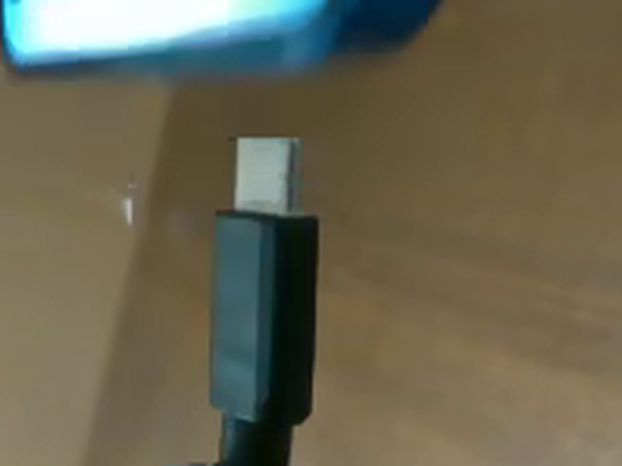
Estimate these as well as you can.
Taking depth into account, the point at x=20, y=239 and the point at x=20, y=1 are 757 mm apart.
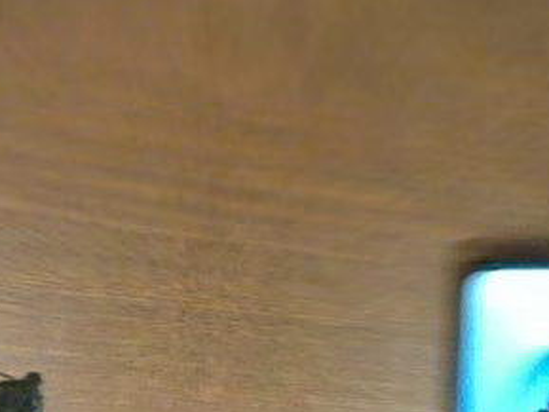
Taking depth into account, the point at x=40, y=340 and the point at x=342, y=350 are 105 mm apart.
